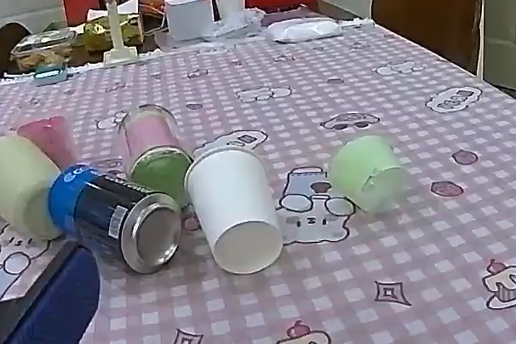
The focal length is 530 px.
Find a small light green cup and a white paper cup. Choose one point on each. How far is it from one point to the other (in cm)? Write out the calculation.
Small light green cup: at (367, 174), depth ≈ 42.3 cm
White paper cup: at (225, 181), depth ≈ 39.9 cm
Gap across the image ≈ 11.2 cm
Depth gap = 42.3 − 39.9 = 2.4 cm
Distance = √(gap across the image² + depth gap²) = √(11.2² + 2.4²) = 11.5 cm
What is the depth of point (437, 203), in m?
0.450
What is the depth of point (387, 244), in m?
0.402
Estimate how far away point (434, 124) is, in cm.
61.0
